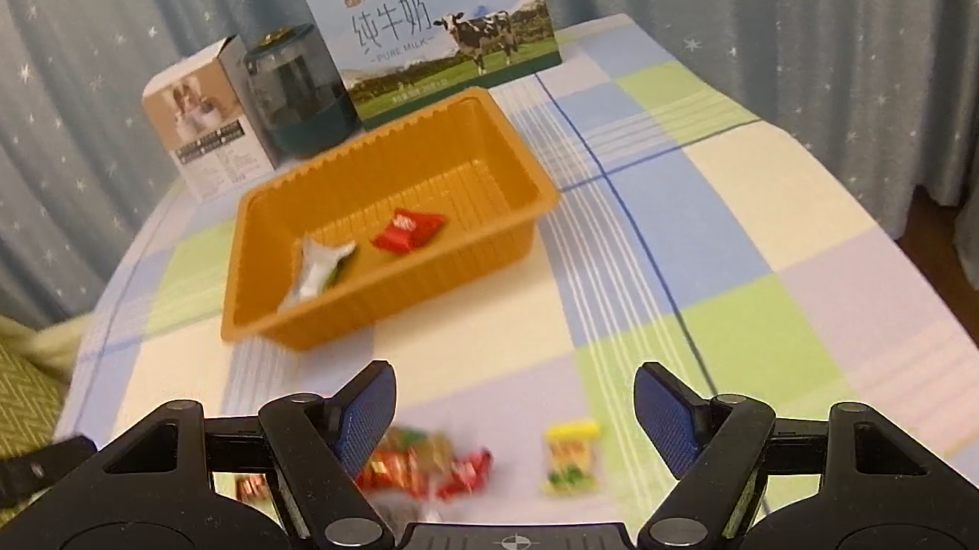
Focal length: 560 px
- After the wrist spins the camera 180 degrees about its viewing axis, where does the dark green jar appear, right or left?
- Right
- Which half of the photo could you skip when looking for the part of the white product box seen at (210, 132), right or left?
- Right
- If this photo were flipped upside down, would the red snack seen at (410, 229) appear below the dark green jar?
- No
